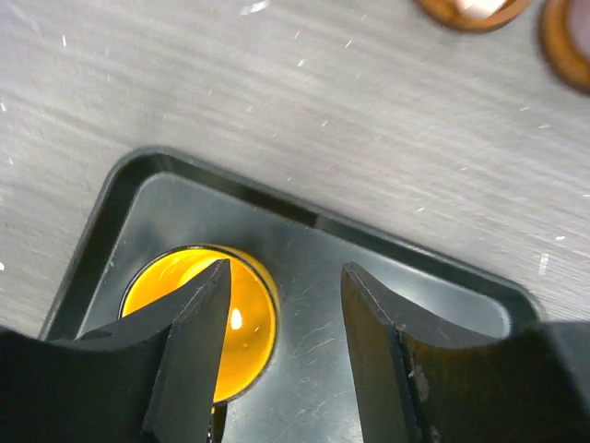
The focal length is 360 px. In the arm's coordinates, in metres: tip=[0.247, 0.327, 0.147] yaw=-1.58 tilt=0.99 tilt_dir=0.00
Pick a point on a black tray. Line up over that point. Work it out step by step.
Black tray: at (164, 200)
Where the gripper would land: (289, 268)
Offset right in the picture ≈ -0.097 m
Offset up in the picture ≈ 0.053 m
Picture right, in the arm's axes = (cos(yaw), sin(yaw)) = (cos(-1.58), sin(-1.58)) = (-0.009, -1.000)
Picture up, in the arm's axes = (-sin(yaw), cos(yaw)) = (1.000, -0.009)
Move = offset right · picture right + offset up · picture up = -0.097 · (-0.009, -1.000) + 0.053 · (1.000, -0.009) = (0.054, 0.097) m
Target = tip + move = (0.247, 0.327) + (0.054, 0.097) = (0.301, 0.424) m
Length of the move = √(0.054² + 0.097²) = 0.111 m
Lined up to begin with (within 0.02 m)? 0.111 ≥ 0.02, so no
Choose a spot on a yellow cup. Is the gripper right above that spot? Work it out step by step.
Yellow cup: at (253, 318)
Where the gripper would land: (289, 268)
Offset right in the picture ≈ -0.028 m
Offset up in the picture ≈ -0.038 m
Picture right, in the arm's axes = (cos(yaw), sin(yaw)) = (cos(-1.58), sin(-1.58)) = (-0.009, -1.000)
Picture up, in the arm's axes = (-sin(yaw), cos(yaw)) = (1.000, -0.009)
Move = offset right · picture right + offset up · picture up = -0.028 · (-0.009, -1.000) + (-0.038) · (1.000, -0.009) = (-0.038, 0.028) m
Target = tip + move = (0.247, 0.327) + (-0.038, 0.028) = (0.209, 0.355) m
Length of the move = √((-0.038)² + 0.028²) = 0.047 m
Lined up (within 0.02 m)? 0.047 ≥ 0.02, so no
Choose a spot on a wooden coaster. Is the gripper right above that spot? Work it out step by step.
Wooden coaster: at (570, 65)
Where the gripper would land: (289, 268)
Offset right in the picture ≈ 0.220 m
Offset up in the picture ≈ 0.158 m
Picture right, in the arm's axes = (cos(yaw), sin(yaw)) = (cos(-1.58), sin(-1.58)) = (-0.009, -1.000)
Picture up, in the arm's axes = (-sin(yaw), cos(yaw)) = (1.000, -0.009)
Move = offset right · picture right + offset up · picture up = 0.220 · (-0.009, -1.000) + 0.158 · (1.000, -0.009) = (0.156, -0.221) m
Target = tip + move = (0.247, 0.327) + (0.156, -0.221) = (0.403, 0.106) m
Length of the move = √(0.156² + (-0.221)²) = 0.271 m
Lined up (within 0.02 m)? 0.271 ≥ 0.02, so no
